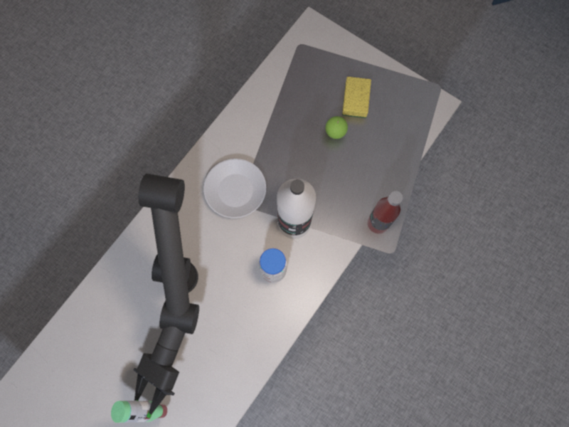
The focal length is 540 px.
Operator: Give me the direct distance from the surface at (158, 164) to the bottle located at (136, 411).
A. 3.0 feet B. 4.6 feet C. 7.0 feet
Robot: B
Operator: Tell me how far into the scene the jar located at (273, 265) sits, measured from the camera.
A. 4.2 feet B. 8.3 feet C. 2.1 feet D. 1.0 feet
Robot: A
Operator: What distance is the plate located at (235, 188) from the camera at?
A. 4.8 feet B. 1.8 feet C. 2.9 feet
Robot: A
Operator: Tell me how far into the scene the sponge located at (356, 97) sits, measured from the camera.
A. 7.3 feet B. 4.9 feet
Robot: B
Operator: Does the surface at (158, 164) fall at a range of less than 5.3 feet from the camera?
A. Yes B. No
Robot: B
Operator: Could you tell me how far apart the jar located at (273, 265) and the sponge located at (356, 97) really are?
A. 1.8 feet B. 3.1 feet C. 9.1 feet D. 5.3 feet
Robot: A
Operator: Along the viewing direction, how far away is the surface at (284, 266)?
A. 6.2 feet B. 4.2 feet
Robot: B
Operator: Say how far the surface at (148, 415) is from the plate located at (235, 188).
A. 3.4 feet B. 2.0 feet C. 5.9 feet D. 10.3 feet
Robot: B
